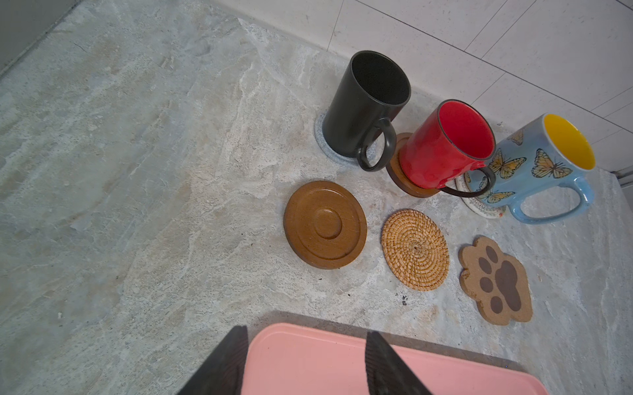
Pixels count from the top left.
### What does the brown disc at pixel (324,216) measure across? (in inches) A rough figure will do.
About 4 in.

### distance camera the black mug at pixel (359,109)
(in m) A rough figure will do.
About 0.26 m.

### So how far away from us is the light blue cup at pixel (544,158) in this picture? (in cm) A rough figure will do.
About 28 cm.

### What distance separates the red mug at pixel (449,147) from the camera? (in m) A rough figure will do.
About 0.27 m.

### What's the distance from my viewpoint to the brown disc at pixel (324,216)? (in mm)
About 291 mm.

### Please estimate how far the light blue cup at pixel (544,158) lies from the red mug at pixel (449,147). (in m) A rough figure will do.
About 0.13 m.

